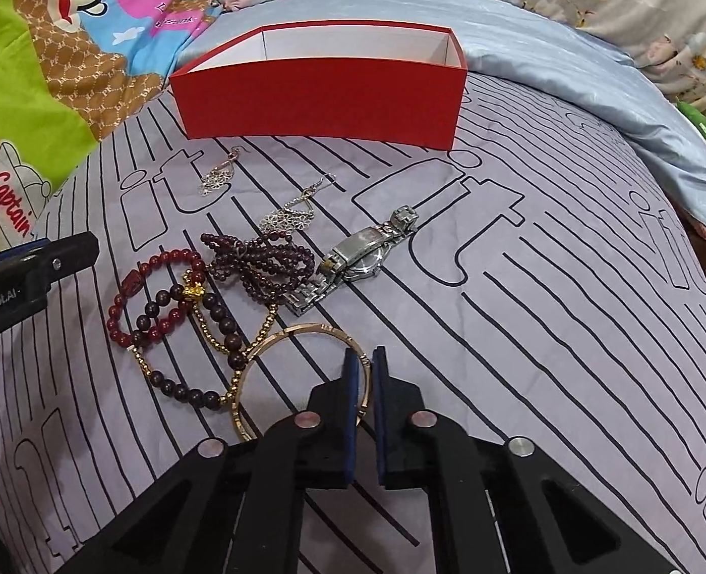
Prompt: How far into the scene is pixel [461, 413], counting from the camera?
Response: 11.5 centimeters

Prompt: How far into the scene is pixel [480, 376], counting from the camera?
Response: 12.3 centimeters

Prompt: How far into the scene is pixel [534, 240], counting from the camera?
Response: 16.1 centimeters

